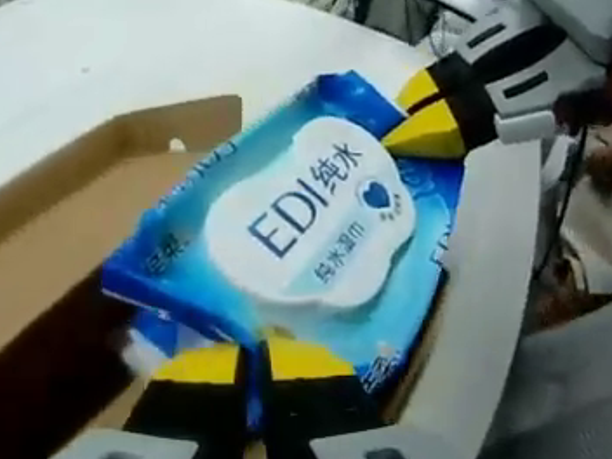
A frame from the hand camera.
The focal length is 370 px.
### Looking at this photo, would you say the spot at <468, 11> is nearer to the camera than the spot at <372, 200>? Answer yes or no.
No

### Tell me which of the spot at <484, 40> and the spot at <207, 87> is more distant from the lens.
spot at <207, 87>

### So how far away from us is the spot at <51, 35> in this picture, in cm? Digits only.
46.9

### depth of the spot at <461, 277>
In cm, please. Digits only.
31.5

